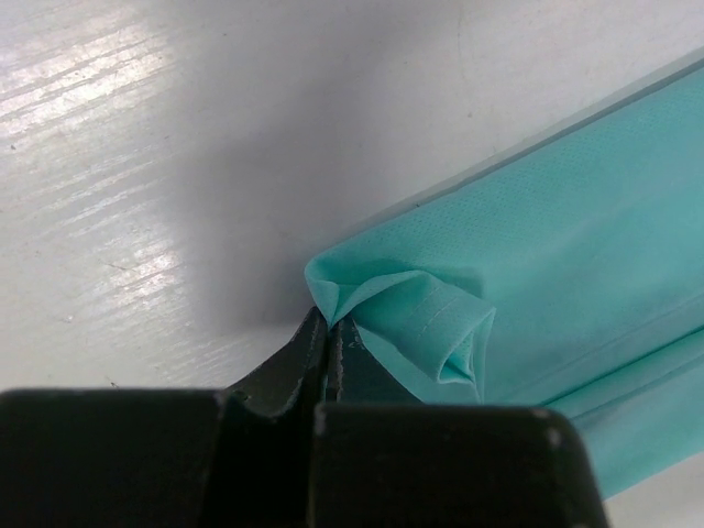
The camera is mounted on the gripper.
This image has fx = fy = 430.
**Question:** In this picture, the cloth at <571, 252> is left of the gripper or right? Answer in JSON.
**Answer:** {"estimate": "right"}

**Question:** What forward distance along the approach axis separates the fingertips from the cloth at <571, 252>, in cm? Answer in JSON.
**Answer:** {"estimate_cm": 2.8}

